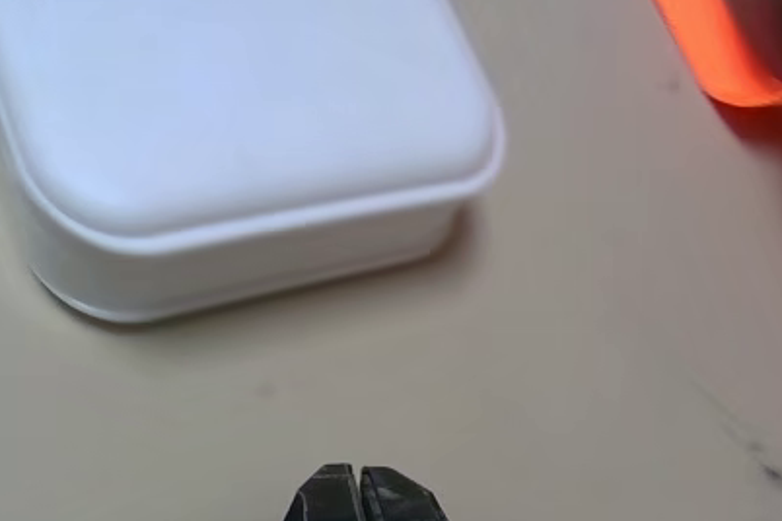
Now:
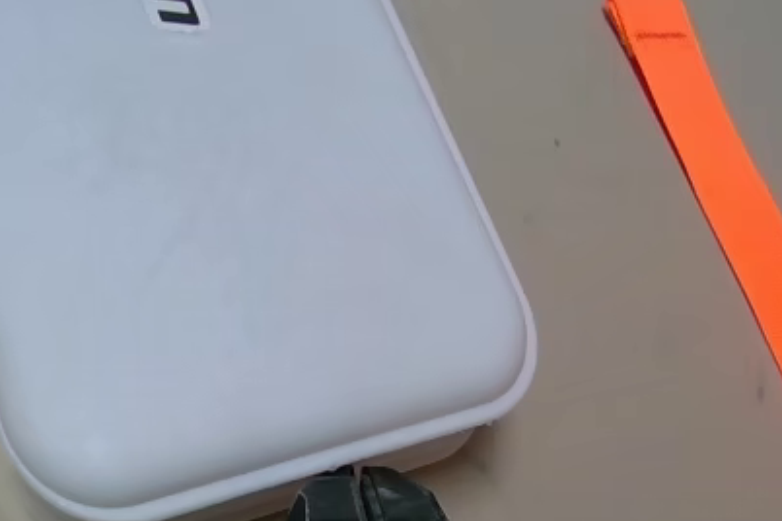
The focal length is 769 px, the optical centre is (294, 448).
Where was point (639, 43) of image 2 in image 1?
out of view
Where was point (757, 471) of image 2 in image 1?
[674, 156]
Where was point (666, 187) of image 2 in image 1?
out of view
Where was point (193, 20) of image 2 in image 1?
out of view
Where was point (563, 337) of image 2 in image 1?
[499, 43]
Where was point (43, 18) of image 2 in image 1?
out of view
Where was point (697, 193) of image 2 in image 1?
out of view
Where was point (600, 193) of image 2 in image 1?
out of view
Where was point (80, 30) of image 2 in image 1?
out of view
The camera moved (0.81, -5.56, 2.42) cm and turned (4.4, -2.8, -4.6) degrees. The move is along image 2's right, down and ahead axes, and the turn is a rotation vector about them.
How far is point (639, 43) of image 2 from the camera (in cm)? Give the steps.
In image 1: out of view, so can't triangulate
Depth by eye ≈ 20.8 cm
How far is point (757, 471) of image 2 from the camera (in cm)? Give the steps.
In image 1: (674, 156)
Lens distortion: small
Without the rotation = (674, 156) rotated by (-4.4, 2.8, 4.6) degrees = (732, 248)
Parallax in y = 248 − 471 = -223 px
Pixels from centre = 248 − 448 = -200 px
Depth = (focal length × move down − pixels from centre × move ahead) / parallax = (769 × (-5.56) − (-200) × 2.42) / (-223) = (-4275.64 − (-484)) / (-223) = -3791.64 / (-223) = 17.0 cm
